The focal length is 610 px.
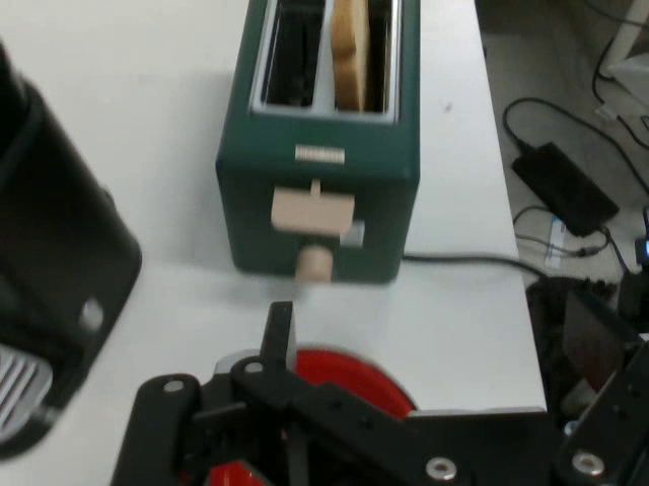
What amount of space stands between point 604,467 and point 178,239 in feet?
1.525

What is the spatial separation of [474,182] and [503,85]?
968mm

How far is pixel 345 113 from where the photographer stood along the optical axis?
0.391 metres

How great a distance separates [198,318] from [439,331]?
0.192 m

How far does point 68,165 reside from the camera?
37.9 cm

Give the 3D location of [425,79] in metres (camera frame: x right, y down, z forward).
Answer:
(0.103, -0.168, 0.633)

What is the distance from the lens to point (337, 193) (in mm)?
387

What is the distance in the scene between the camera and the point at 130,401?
453 mm

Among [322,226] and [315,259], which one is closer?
[322,226]

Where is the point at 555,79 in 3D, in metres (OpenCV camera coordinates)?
(0.540, -0.383, 1.452)

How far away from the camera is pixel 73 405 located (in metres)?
0.450

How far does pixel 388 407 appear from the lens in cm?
39.9

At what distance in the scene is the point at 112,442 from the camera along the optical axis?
0.438 metres

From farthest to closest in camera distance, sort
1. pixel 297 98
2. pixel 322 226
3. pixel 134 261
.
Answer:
pixel 297 98 > pixel 134 261 > pixel 322 226

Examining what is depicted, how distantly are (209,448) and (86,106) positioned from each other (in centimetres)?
54.2

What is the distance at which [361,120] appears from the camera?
0.388 metres

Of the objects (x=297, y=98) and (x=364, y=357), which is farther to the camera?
(x=297, y=98)

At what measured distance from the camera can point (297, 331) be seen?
1.587 ft

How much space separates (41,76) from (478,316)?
0.481 m

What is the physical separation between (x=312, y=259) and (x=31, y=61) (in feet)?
1.294

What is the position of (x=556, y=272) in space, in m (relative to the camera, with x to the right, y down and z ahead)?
(0.436, 0.058, 1.164)

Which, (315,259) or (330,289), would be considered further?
(330,289)

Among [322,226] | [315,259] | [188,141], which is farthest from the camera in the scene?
[188,141]
